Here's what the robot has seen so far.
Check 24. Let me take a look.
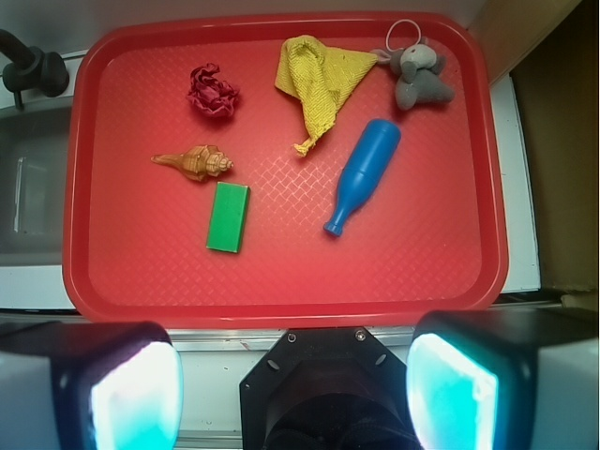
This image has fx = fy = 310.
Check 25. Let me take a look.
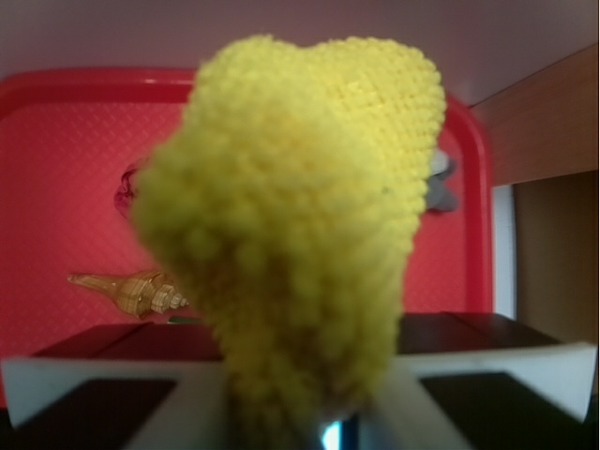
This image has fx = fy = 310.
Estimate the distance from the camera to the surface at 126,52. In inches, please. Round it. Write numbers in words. eight inches
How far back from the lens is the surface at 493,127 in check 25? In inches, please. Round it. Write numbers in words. ten inches
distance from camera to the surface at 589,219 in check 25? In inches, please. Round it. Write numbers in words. eight inches
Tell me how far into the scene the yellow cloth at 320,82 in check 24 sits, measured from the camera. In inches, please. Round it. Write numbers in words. ten inches
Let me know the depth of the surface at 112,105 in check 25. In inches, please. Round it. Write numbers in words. nine inches
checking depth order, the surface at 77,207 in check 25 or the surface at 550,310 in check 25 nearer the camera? the surface at 77,207 in check 25
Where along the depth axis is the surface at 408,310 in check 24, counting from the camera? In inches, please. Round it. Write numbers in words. eleven inches
